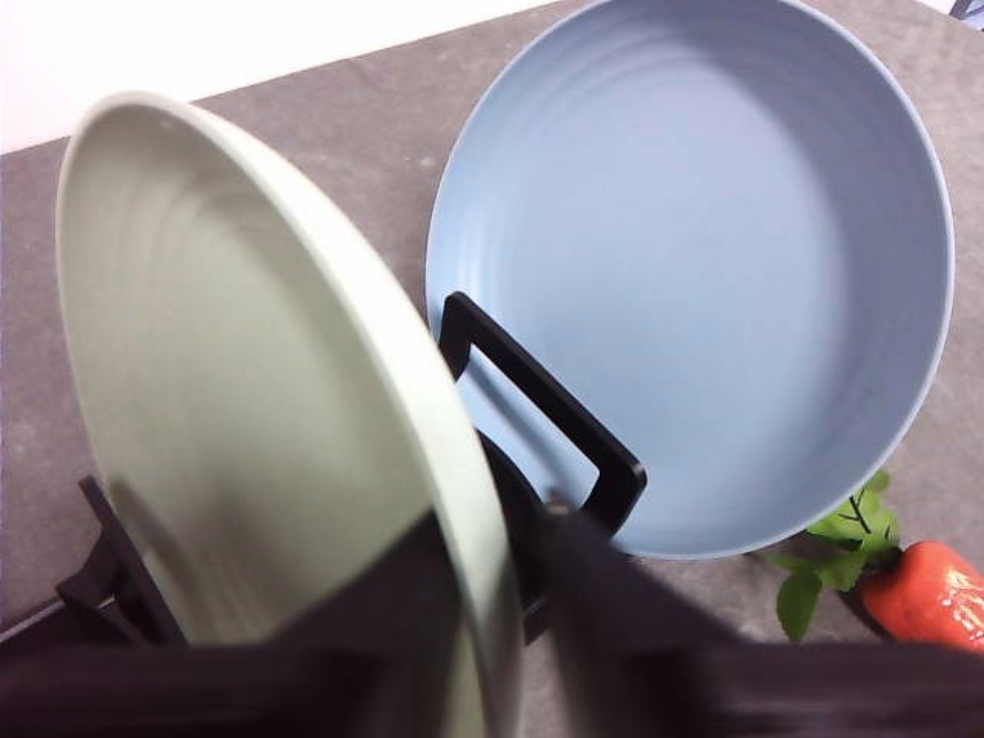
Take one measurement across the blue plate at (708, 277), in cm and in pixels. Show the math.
Real size ≈ 20.1 cm
Opposite edges: (528, 47), (884, 459)
Size in the image = √((884 − 528)² + (459 − 47)²) = 544 px
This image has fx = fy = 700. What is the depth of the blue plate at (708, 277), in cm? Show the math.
Distance = focal length × real size ÷ size in the image = 700 × 20.1 ÷ 544 = 25.9 cm
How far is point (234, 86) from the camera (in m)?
0.51
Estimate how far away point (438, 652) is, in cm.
10.3
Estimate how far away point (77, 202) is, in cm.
18.9
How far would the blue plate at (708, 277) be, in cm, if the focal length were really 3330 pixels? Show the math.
Distance = focal length × real size ÷ size in the image = 3330 × 20.1 ÷ 544 = 123.0 cm
